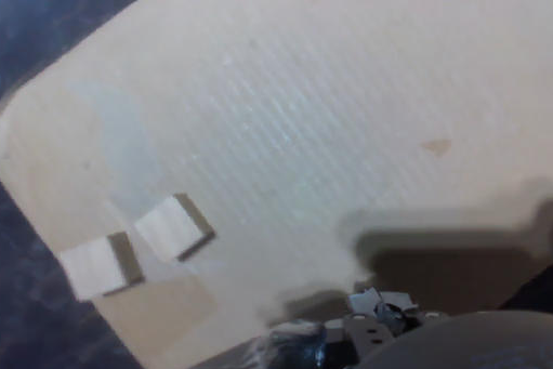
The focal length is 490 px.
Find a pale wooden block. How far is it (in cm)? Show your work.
Position in the image: (100, 265)
Edge pixels: (91, 242), (110, 291)
Span in the image = sqrt((110 - 91)^2 + (291 - 242)^2) = 53 px
True span ≈ 3.1 cm
Distance = focal length * true span / span in the image = 490 * 3.1 / 53 = 28.7 cm
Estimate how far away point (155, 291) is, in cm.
32.0
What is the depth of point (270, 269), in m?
0.319
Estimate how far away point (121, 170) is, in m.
0.316
